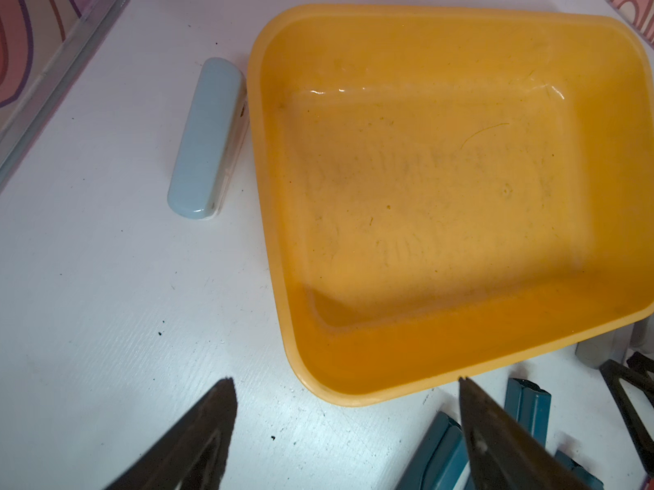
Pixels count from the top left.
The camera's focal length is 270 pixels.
Is the camera more than 13 cm away from point (540, 393)?
yes
Where along the depth axis is point (621, 142), counting from the camera? Report lengths in cm.
25
Can you tell if point (142, 430) is more than 31 cm away from the camera?
no
Could you estimate how far point (520, 349) is from the camera? Report lengths in cm.
21
